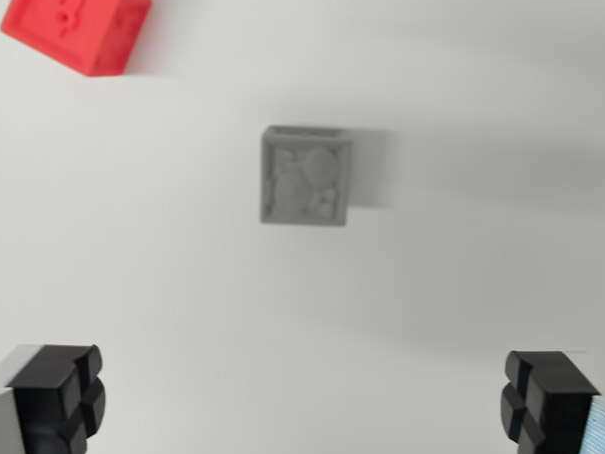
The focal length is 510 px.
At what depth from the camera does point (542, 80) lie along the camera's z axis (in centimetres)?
33.5

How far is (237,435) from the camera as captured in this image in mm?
414

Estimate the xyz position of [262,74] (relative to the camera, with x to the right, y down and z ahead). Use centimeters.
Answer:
(-2.6, -10.1, 33.8)

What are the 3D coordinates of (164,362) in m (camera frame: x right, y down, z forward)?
(-0.107, 0.105, 0.397)

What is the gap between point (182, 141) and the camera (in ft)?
1.150

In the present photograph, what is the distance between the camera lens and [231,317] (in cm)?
38.6

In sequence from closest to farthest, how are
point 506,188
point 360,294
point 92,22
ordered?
point 92,22, point 506,188, point 360,294

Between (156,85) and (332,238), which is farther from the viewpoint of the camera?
(332,238)

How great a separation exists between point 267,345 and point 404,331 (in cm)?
10.6

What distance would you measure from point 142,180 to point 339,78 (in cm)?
15.3

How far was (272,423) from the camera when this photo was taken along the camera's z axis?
16.16 inches

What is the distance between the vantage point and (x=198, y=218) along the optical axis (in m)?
0.365

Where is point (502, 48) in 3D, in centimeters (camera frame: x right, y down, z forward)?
(13.1, -11.7, 33.0)

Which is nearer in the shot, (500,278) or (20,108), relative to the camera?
(20,108)

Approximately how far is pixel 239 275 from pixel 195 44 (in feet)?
0.533

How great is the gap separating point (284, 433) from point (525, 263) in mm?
231

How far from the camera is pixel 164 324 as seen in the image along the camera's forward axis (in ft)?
1.273

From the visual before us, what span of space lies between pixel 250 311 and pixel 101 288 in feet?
0.364

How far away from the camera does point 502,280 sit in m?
0.374

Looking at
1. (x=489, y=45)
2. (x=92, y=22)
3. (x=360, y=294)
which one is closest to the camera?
(x=92, y=22)

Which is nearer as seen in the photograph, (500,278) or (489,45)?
(489,45)

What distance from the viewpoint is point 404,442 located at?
16.28 inches

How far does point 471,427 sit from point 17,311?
0.364 m
